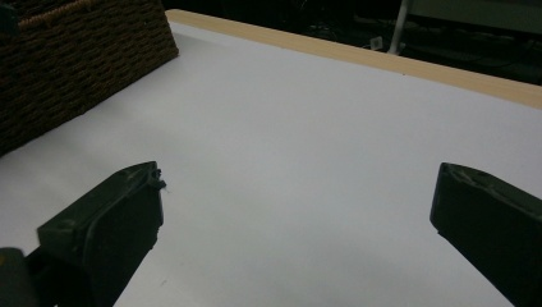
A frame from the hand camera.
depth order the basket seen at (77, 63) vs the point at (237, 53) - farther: point at (237, 53)
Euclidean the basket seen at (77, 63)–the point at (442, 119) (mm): 463
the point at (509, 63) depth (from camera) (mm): 1485
